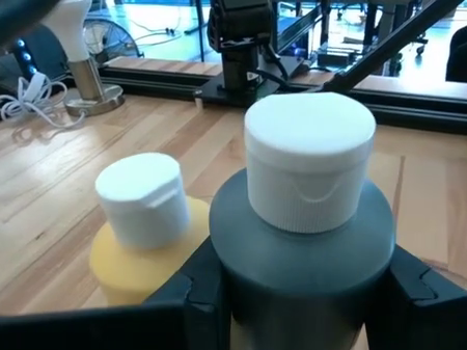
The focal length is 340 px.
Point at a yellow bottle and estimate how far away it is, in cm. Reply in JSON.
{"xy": [138, 244], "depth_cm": 11.3}
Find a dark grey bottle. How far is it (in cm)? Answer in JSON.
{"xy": [300, 249], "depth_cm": 7.2}
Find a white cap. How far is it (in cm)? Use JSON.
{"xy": [309, 156], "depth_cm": 6.1}
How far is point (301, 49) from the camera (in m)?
2.587
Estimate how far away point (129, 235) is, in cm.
11.2
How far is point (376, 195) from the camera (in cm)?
8.7
